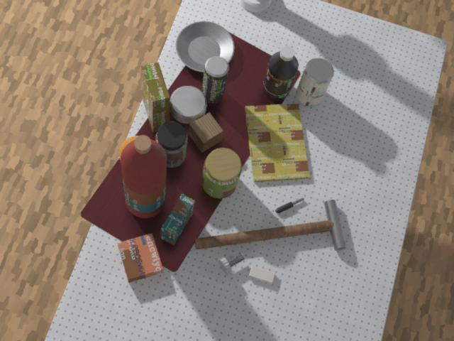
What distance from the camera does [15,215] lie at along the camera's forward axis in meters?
2.31

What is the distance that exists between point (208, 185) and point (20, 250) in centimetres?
98.0

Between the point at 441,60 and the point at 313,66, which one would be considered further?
the point at 441,60

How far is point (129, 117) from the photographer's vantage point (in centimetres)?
247.6

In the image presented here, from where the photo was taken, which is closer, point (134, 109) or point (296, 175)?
point (296, 175)

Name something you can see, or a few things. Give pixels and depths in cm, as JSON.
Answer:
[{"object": "box", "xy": [177, 219], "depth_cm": 148.1}, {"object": "can", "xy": [215, 79], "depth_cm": 156.5}]

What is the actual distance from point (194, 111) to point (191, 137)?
0.06 metres

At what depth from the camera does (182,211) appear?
4.884 feet

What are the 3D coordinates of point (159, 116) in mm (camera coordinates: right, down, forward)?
(-149, -119, 1565)

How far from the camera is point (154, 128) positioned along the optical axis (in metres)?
1.62

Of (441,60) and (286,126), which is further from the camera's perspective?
(441,60)

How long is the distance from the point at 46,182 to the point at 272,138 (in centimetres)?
101.0

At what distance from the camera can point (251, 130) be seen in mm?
1651

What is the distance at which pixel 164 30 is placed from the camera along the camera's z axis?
8.584 feet

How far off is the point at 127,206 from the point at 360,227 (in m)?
0.52

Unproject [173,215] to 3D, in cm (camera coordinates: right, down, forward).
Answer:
(-11.2, 9.4, 148.4)

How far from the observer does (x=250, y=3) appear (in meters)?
1.75

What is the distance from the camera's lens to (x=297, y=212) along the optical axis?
5.245 ft
